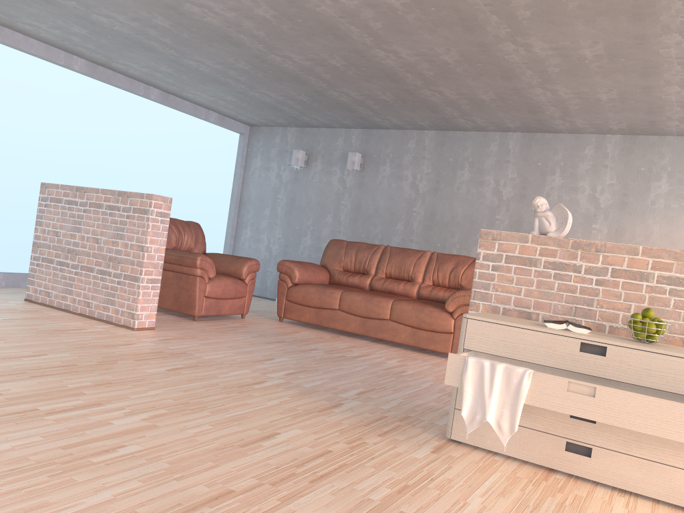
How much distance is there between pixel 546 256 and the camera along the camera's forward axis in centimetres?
308

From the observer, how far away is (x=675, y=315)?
109 inches

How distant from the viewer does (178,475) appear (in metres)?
2.00

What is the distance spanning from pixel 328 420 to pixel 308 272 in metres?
3.50

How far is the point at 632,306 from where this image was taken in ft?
9.43

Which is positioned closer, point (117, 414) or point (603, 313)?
point (117, 414)

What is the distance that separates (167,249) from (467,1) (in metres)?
3.41

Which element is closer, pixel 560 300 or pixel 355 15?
pixel 560 300

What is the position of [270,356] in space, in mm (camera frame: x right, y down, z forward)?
(-520, 723, 4291)

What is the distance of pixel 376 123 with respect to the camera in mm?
7433

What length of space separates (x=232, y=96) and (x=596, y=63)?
4.19m

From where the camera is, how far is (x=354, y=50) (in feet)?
15.9

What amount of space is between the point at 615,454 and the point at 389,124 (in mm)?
5516

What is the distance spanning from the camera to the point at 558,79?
486cm

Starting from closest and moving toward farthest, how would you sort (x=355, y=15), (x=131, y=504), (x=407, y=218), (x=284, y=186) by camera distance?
(x=131, y=504)
(x=355, y=15)
(x=407, y=218)
(x=284, y=186)

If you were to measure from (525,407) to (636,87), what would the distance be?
3342 millimetres

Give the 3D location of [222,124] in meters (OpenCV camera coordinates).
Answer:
(-1.68, -1.84, 8.28)

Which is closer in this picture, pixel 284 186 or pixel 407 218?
pixel 407 218

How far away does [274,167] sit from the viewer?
853 centimetres

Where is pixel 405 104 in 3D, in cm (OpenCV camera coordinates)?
(68, -162, 631)

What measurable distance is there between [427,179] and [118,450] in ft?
19.0

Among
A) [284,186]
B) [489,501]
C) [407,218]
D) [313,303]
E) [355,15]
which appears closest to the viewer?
[489,501]

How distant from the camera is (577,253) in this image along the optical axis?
3.01m
